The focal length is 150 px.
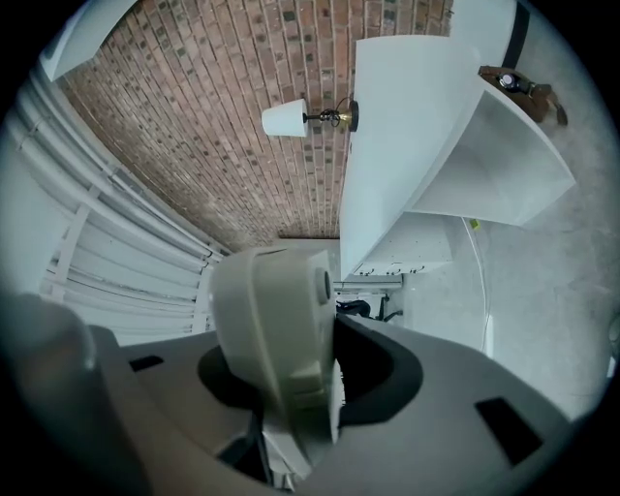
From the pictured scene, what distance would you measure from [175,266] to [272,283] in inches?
94.97

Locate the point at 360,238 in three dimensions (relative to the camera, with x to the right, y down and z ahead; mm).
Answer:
(202, -28, 569)

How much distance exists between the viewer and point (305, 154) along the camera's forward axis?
2.551 ft

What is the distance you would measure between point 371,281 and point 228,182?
5.138ft

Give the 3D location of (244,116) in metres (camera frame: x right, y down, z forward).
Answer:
(-0.329, -0.647, 0.555)

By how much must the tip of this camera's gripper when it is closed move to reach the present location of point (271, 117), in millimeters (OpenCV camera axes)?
(-145, -559, 352)

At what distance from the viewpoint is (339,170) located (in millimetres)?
865

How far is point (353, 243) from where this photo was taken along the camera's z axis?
27.94 inches

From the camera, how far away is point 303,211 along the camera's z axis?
1.304 m

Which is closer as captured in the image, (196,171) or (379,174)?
(379,174)

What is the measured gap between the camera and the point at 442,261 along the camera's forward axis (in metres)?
0.756

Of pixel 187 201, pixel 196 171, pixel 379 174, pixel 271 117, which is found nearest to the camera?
pixel 379 174

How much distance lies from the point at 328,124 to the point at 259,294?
833 mm

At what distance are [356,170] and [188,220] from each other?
6.297ft

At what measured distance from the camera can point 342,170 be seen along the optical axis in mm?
871

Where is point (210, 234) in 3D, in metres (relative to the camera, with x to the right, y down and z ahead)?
(-1.408, -0.153, 1.835)

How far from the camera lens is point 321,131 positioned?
639 mm

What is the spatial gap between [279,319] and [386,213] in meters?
0.344

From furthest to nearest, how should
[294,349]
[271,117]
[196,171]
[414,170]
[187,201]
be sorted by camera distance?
1. [187,201]
2. [196,171]
3. [271,117]
4. [414,170]
5. [294,349]

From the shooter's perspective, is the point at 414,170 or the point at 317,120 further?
the point at 317,120

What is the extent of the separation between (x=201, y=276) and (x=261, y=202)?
1.827m

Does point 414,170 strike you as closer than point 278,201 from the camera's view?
Yes

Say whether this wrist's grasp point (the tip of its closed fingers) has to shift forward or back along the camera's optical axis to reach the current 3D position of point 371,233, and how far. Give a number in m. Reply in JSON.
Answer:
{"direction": "forward", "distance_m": 0.331}

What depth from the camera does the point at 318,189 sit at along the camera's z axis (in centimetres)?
103.7

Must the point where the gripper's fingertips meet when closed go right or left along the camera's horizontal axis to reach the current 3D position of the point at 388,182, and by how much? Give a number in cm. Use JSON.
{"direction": "right", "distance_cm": 18.4}

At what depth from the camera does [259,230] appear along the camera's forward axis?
1.650 m

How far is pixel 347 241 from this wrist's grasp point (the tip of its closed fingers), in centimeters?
81.1
